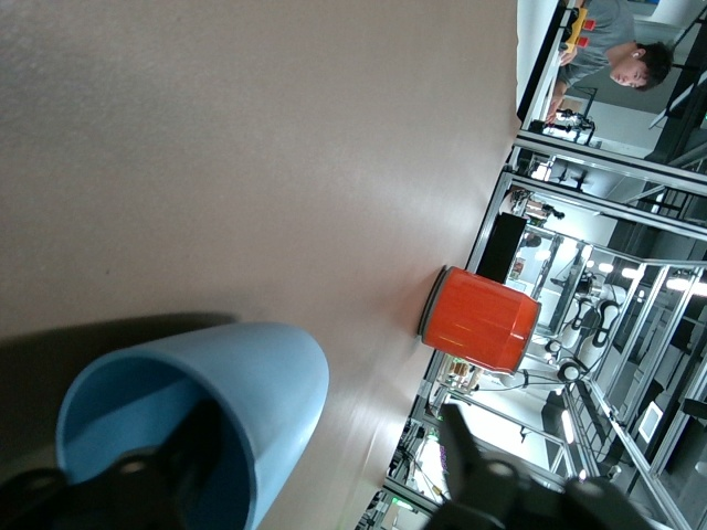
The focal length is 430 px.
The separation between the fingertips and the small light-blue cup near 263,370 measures 0.04 metres.
